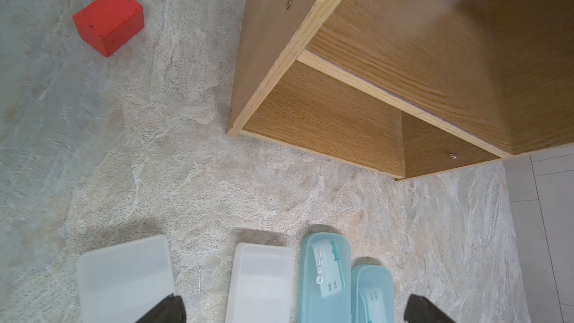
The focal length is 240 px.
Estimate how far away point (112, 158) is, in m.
0.24
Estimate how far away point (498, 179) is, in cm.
63.4
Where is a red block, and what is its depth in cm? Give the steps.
Pixel: (109, 21)
Endpoints: (85, 41), (135, 0)
Apparent size = √((135 − 85)² + (41 − 0)²) = 65 px
Actual size ≈ 6.2 cm
Distance from the camera = focal length × actual size / apparent size = 240 × 6.2 / 65 = 22.9 cm
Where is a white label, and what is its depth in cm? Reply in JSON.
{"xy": [328, 279], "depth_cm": 31.1}
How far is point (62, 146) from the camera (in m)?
0.22
